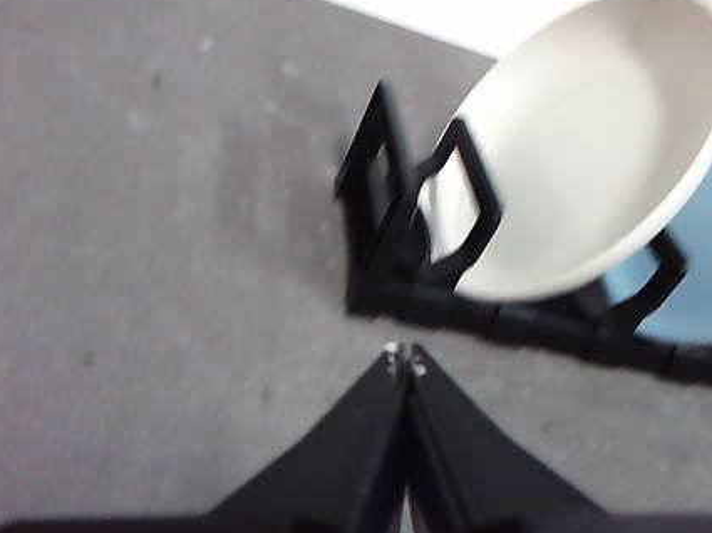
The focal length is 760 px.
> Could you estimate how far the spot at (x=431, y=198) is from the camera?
It's about 18.4 in away.
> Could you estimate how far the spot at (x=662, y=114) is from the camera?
It's about 15.5 in away.
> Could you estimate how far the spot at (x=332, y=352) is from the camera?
It's about 14.5 in away.
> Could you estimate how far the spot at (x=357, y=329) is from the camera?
It's about 15.3 in away.
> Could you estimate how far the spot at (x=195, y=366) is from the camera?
It's about 13.0 in away.
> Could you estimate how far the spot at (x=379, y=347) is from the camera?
It's about 15.1 in away.
